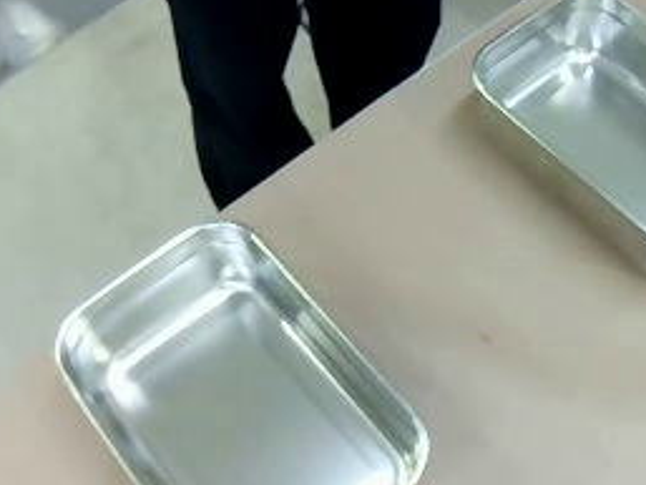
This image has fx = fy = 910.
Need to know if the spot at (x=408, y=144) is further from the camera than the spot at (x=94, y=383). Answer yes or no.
Yes
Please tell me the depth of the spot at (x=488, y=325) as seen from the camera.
Around 51.2 centimetres
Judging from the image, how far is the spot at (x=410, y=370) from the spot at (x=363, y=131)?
Around 16.5 centimetres
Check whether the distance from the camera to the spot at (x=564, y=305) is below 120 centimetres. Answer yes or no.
Yes
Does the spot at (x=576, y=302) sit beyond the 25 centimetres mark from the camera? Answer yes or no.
Yes
